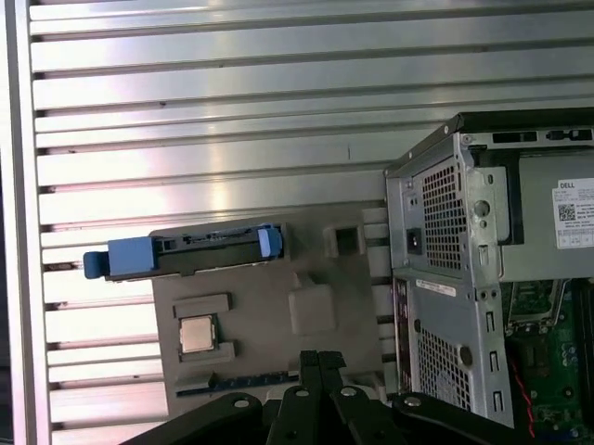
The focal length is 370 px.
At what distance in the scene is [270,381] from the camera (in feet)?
1.15

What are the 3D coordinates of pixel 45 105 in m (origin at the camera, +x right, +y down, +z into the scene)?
(-0.261, -0.127, 0.380)

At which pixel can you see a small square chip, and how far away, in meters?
(197, 335), 0.356 meters

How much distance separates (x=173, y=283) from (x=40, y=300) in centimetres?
13.9

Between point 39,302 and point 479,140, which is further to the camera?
point 39,302

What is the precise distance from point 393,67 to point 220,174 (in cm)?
21.6

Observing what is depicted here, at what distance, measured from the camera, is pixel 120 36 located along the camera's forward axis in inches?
15.17

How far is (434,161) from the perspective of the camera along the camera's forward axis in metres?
0.28

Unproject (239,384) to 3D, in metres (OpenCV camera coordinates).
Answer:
(-0.053, 0.151, 0.351)

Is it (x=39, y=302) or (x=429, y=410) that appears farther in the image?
(x=39, y=302)

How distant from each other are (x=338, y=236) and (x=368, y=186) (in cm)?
7.1

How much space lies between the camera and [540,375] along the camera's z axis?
360 millimetres

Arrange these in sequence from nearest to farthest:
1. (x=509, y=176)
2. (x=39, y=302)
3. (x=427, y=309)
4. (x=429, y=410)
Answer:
(x=429, y=410)
(x=509, y=176)
(x=427, y=309)
(x=39, y=302)

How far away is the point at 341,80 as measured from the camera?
0.39 m

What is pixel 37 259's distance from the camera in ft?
1.22

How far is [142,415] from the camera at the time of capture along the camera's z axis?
369 mm

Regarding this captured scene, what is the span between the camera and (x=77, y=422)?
1.207ft

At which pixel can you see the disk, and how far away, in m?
[187, 253], 0.222 m

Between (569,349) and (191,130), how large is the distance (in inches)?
17.20
